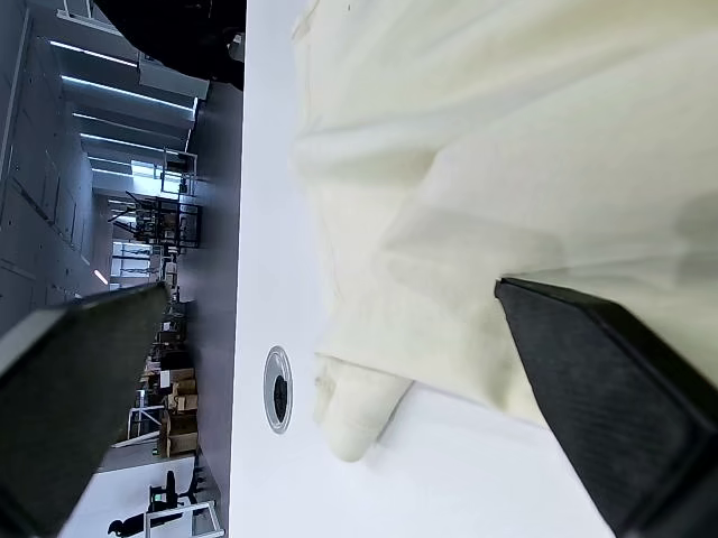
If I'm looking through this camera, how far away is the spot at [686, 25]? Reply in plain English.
Around 7.1 cm.
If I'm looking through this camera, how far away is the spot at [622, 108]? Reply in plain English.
Around 8.1 cm.
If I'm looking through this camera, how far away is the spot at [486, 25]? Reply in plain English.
Around 11.0 cm.
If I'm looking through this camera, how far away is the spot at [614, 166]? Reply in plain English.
Around 8.2 cm.
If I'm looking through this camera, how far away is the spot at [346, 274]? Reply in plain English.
Around 19.4 cm.
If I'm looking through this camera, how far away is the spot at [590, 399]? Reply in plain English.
Around 6.2 cm.
